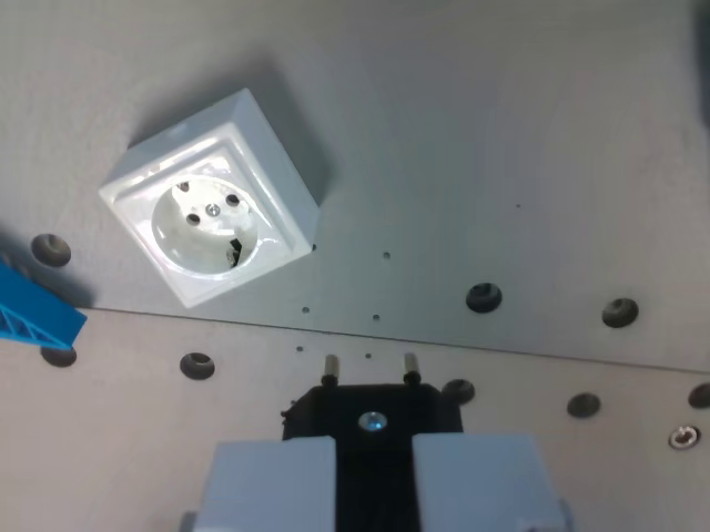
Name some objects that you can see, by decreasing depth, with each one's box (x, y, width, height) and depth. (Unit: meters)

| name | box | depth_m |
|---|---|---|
| metal screw | [669, 426, 32, 24] | 0.385 |
| blue plastic part | [0, 263, 87, 87] | 0.304 |
| white power socket | [100, 89, 220, 218] | 0.274 |

